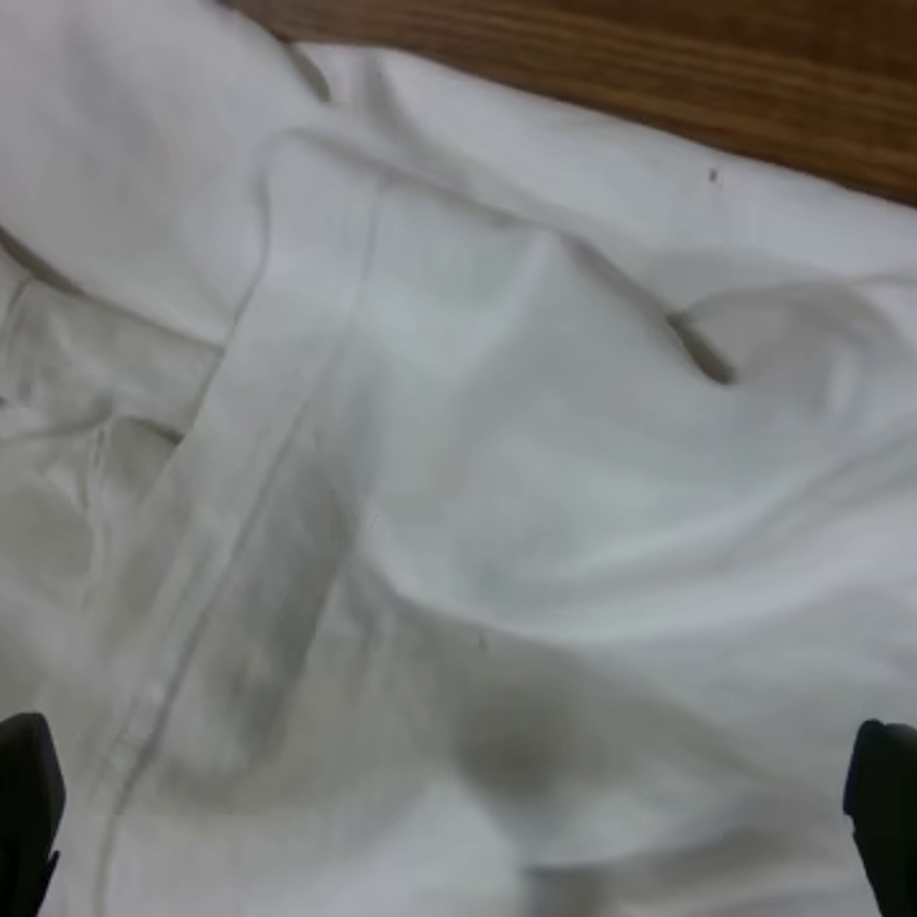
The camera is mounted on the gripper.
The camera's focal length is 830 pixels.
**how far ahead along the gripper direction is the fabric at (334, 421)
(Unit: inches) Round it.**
Around 4 inches

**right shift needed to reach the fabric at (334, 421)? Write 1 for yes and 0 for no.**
0

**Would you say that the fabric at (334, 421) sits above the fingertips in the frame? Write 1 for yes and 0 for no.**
1

